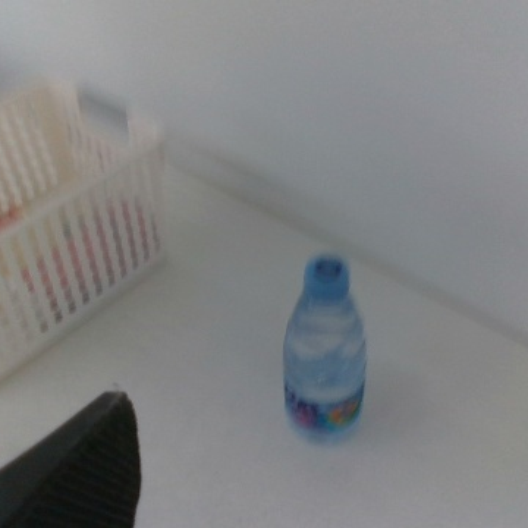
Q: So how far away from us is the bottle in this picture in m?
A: 0.472 meters.
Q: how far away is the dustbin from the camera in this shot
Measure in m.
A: 0.522 meters.
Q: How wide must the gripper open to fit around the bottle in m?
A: 0.061 meters.
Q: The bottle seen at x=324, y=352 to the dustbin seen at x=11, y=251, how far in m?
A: 0.260 meters.
